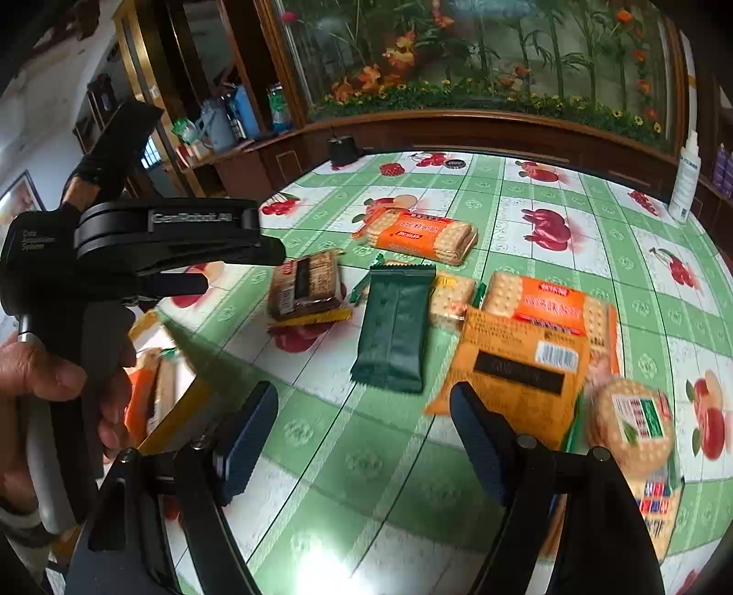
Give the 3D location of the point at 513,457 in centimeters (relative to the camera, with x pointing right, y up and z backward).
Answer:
(4.5, -4.4, -6.7)

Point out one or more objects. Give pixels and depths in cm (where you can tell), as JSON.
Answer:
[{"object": "green packet", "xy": [396, 325], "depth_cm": 19.2}, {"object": "black cylinder", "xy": [341, 151], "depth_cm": 49.3}, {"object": "yellow-rimmed box", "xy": [183, 403], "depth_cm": 16.4}, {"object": "white spray bottle", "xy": [686, 183]}, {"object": "round cracker pack", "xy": [635, 421]}, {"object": "orange bag", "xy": [513, 366], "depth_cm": 14.5}]

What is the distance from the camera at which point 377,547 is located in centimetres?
11.6

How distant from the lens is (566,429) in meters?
0.119

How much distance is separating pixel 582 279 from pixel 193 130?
1.979 meters

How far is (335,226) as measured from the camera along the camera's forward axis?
34.6 cm

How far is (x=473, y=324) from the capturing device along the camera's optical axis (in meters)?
0.166

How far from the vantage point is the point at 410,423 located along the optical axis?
0.543ft

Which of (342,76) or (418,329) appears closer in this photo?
(418,329)

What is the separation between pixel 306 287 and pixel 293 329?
0.127 ft

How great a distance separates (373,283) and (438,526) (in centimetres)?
17.4

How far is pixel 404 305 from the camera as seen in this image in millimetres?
197

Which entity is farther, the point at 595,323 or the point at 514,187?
the point at 514,187

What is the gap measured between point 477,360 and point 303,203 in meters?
0.373

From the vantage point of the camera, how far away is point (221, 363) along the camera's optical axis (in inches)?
9.14

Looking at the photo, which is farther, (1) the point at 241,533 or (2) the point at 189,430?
(2) the point at 189,430

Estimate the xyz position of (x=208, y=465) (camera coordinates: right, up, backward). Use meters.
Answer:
(-0.047, -0.047, -0.066)

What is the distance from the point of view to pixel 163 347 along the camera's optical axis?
260mm
